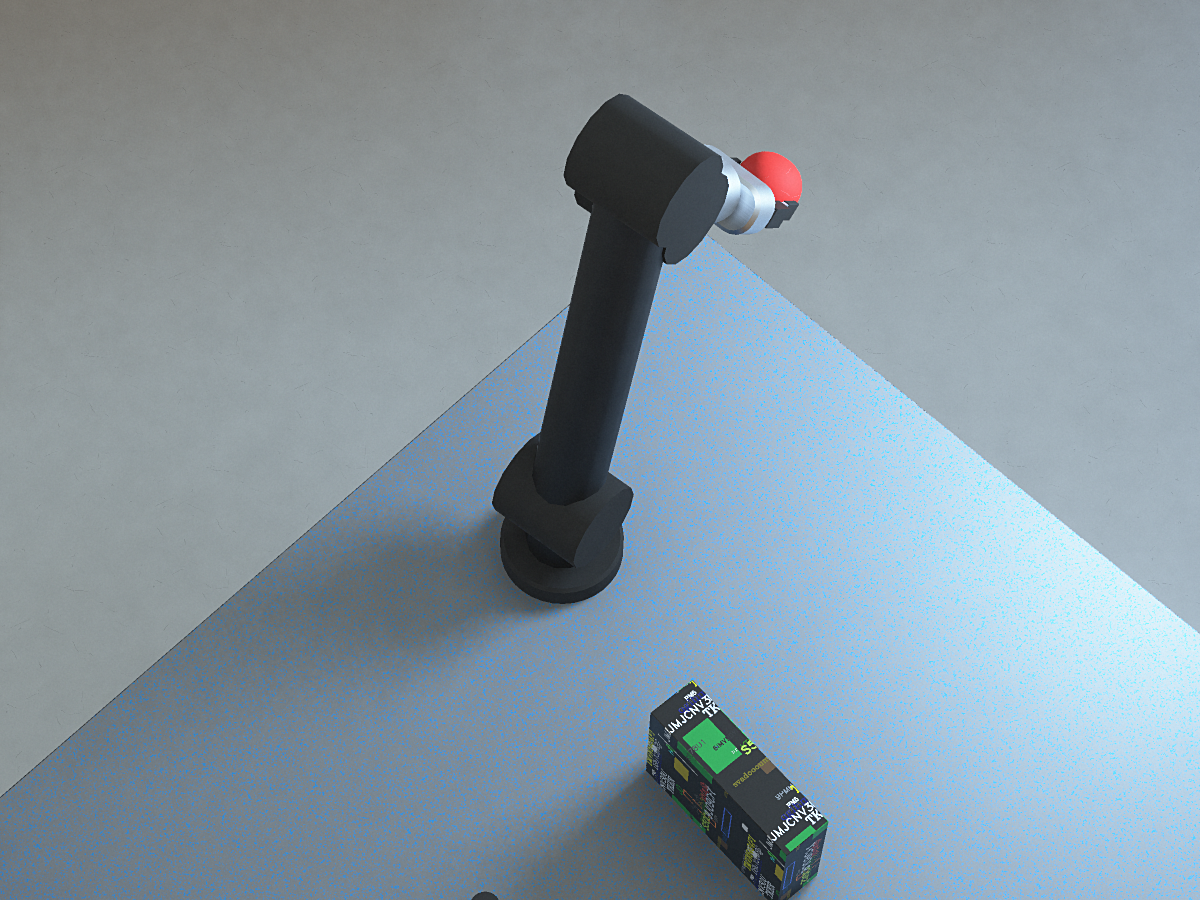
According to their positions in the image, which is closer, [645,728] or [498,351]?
[645,728]

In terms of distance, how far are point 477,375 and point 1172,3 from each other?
1.336 m

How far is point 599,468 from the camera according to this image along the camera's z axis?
344.3 centimetres

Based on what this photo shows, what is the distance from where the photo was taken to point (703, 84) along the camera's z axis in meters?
5.086

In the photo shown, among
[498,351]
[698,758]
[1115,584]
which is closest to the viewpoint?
[698,758]

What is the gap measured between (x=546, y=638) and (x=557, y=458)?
0.262m

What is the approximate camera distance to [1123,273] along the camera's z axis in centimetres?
492.6

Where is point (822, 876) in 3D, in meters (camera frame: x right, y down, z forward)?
(0.243, 0.466, 3.455)

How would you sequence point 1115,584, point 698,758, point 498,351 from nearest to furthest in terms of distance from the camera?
1. point 698,758
2. point 1115,584
3. point 498,351

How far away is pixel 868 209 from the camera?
497.5cm

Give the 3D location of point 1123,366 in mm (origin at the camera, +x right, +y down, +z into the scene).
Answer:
(802, -128, 4844)

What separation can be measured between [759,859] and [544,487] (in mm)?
468

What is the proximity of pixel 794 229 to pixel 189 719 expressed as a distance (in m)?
1.739

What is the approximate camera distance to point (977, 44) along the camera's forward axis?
16.849 ft

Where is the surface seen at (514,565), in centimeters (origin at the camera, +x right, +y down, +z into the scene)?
(-9.7, 13.1, 359.4)

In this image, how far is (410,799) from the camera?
3.489m

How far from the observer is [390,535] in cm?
364.9

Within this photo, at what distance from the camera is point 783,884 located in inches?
132.99

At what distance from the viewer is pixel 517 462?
3499mm

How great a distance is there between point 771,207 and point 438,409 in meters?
1.490

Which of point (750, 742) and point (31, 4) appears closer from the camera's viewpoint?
point (750, 742)

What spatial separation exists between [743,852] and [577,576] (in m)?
0.386
